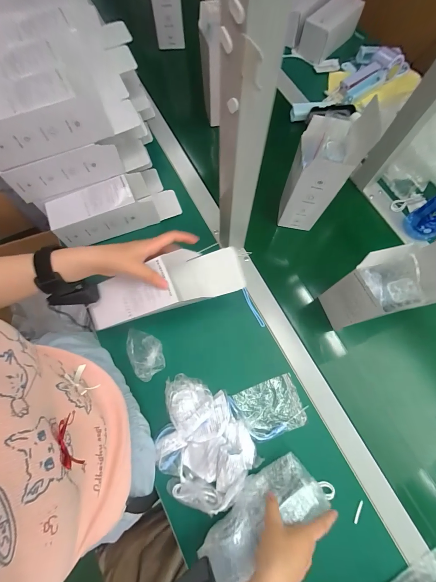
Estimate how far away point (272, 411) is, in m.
0.44
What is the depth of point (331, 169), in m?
0.42
